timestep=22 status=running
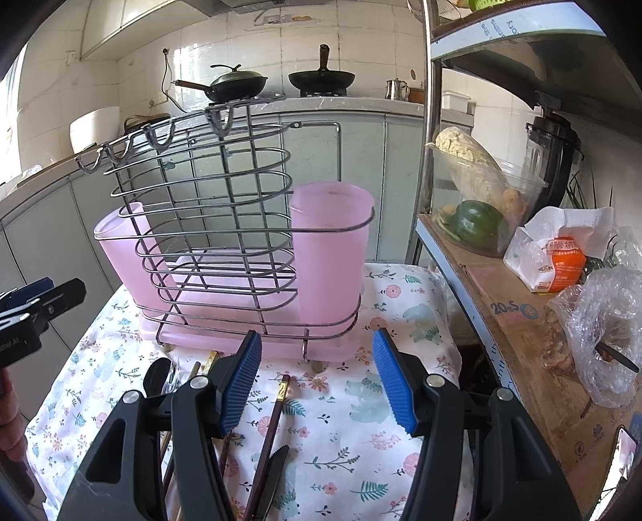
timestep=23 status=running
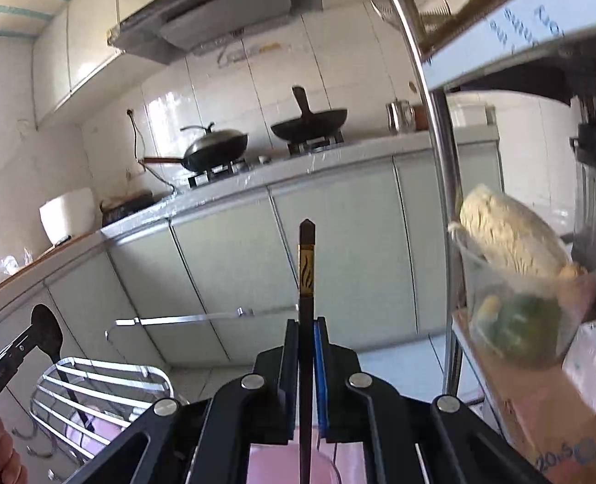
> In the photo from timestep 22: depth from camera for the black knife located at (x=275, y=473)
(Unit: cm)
Approx. 14.9 centimeters.
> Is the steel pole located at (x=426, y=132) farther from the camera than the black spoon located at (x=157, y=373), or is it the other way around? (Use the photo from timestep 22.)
The steel pole.
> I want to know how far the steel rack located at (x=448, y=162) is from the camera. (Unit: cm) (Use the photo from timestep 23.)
Approx. 34.8 centimeters.
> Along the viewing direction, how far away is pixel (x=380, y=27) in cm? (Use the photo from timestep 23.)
Approx. 107.6 centimeters.
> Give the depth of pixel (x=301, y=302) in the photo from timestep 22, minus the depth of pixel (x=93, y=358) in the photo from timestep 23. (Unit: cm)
-59.1 centimeters.
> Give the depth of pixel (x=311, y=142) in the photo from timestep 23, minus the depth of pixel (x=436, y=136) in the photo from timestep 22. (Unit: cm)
67.2 centimeters.
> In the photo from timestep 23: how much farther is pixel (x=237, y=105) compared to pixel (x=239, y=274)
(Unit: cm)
Approx. 32.7 centimeters.
